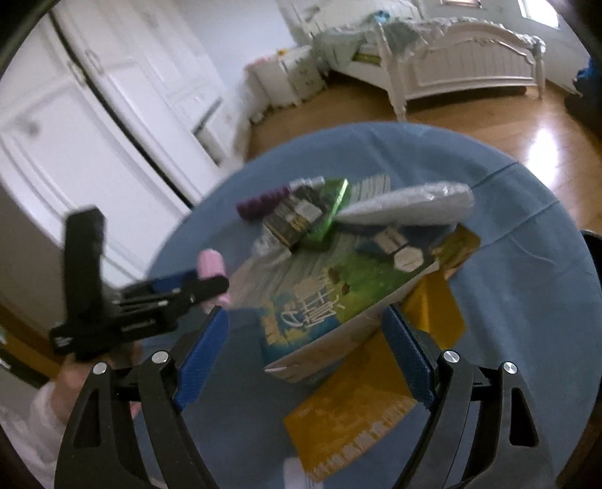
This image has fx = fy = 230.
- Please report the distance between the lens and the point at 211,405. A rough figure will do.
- 17 cm
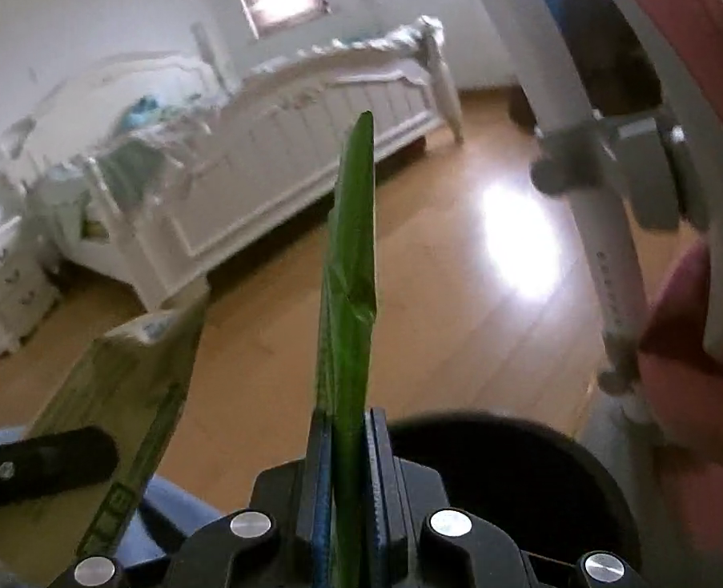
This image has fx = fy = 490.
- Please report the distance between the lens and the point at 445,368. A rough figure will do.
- 115 cm
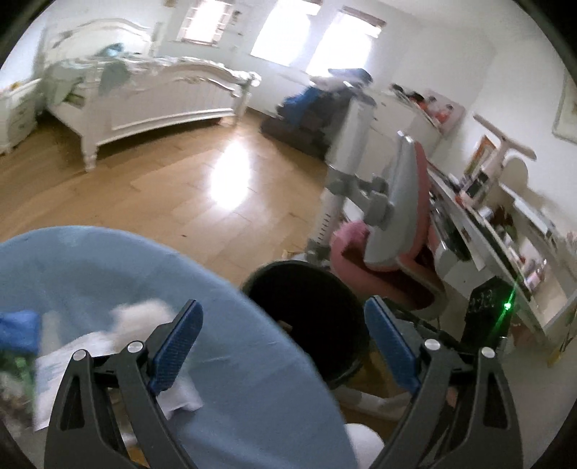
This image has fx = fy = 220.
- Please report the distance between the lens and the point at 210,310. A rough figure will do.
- 21 cm
